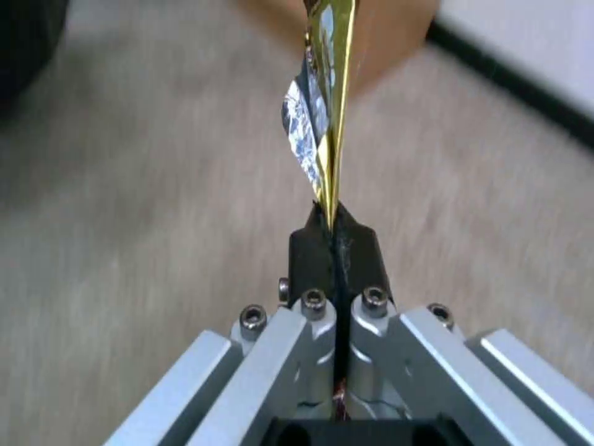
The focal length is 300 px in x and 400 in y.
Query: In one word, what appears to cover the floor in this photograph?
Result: Carpet
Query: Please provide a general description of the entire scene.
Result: A gripper with silver metal arms and black fingertips holds a crumpled, shiny gold and silver piece of foil that resembles a wrapper. Below it is a blurry greyish-beige floor that appears to be carpeted. A brown object resembling a cardboard box is at the top, with a dark object in the upper left corner and a pale surface with a dark edge in the upper right.
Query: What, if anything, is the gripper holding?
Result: A gold and silver foil wrapper
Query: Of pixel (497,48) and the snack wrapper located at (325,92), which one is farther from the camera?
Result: Pixel (497,48).
